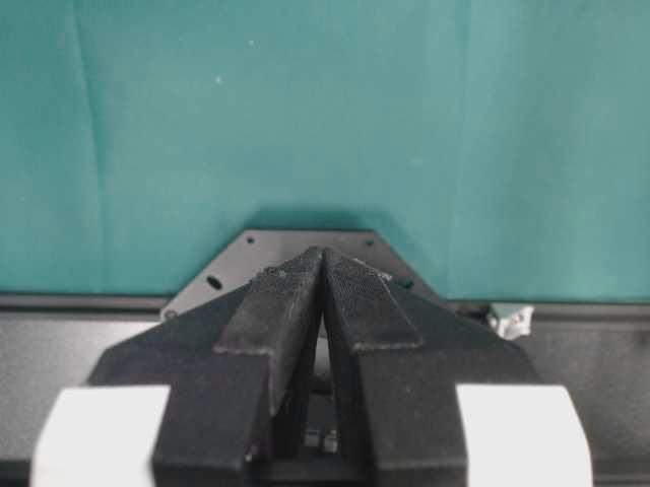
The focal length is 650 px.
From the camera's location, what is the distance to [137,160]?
429 mm

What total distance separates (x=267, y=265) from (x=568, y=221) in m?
0.209

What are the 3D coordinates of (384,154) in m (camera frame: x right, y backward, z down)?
(0.047, -0.428, -0.056)

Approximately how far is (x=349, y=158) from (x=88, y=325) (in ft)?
0.736

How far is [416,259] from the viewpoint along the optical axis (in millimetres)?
454

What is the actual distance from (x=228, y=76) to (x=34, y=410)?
297mm

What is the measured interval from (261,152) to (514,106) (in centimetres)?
16.7

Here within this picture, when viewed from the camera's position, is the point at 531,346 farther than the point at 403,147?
Yes

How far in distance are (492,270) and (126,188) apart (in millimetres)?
259

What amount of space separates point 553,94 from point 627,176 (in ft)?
0.258

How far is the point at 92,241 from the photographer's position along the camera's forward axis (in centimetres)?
44.9

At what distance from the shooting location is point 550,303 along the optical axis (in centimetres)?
46.5

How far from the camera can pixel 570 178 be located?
435mm

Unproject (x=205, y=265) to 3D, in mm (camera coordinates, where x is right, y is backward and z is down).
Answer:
(-76, -455, 18)

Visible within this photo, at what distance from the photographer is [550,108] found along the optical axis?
0.418 meters

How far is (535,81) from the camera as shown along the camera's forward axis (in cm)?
41.2

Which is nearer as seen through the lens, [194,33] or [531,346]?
[194,33]

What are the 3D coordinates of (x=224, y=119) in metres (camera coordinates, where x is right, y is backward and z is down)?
(-0.058, -0.420, -0.078)

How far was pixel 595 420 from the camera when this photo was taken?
1.638ft

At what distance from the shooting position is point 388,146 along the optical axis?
427 millimetres
